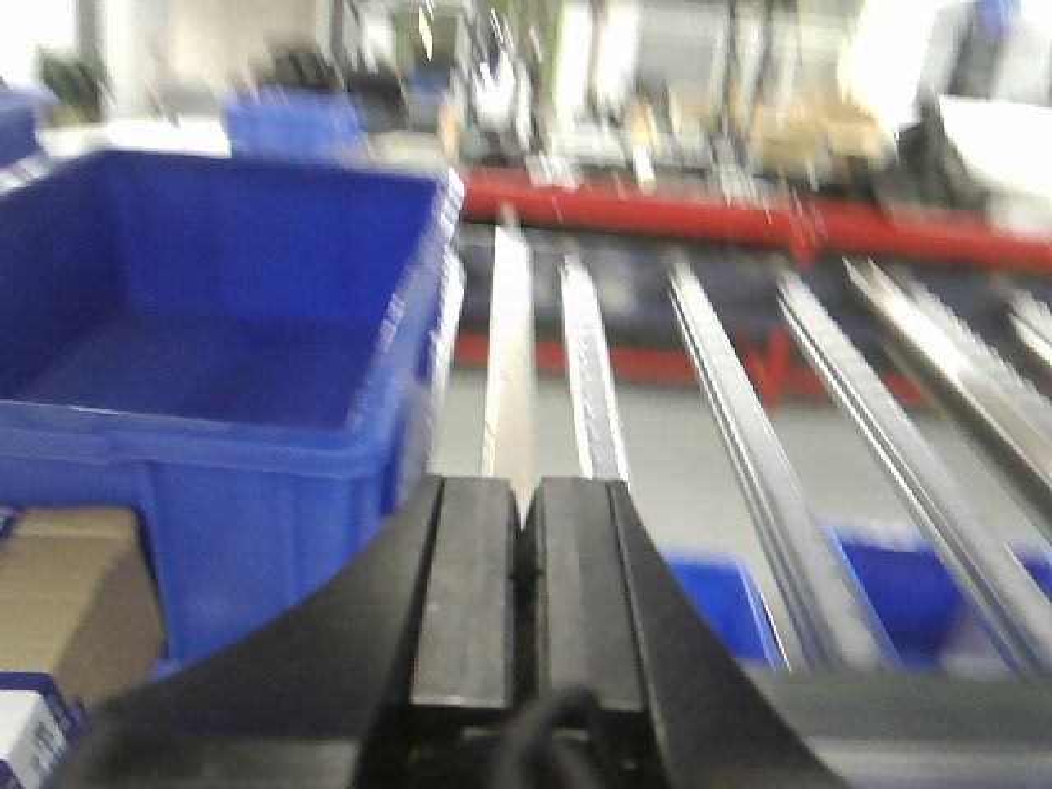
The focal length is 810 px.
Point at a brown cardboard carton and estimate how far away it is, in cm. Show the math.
Position in the image: (66, 610)
Opposite edges: (83, 508), (83, 702)
Apparent span = 702 - 508 = 194 px
Actual span ≈ 8.8 cm
Depth = focal length × actual span / apparent span = 810 × 8.8 / 194 = 36.7 cm
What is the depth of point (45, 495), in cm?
38.9
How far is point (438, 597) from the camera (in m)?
0.092
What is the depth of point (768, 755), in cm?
6.6
